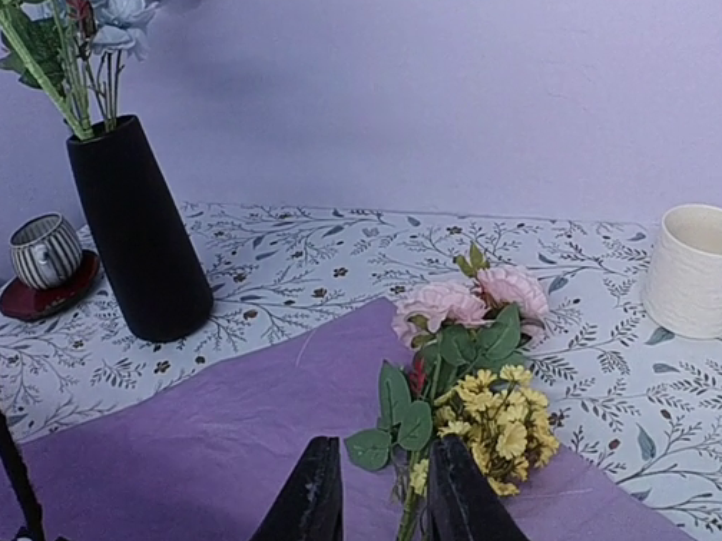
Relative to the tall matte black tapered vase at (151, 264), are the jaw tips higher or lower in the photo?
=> lower
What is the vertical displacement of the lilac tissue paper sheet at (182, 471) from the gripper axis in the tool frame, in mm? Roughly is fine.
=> down by 219 mm
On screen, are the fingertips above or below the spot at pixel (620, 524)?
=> above
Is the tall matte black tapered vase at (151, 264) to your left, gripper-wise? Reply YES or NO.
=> YES
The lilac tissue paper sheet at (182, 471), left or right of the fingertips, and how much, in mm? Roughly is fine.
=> left by 144 mm
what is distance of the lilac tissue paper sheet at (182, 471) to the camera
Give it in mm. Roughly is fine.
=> 302 mm
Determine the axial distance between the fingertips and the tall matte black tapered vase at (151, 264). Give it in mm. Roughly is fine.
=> 285 mm
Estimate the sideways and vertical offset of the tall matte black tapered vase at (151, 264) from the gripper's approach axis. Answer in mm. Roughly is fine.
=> left by 205 mm, down by 135 mm
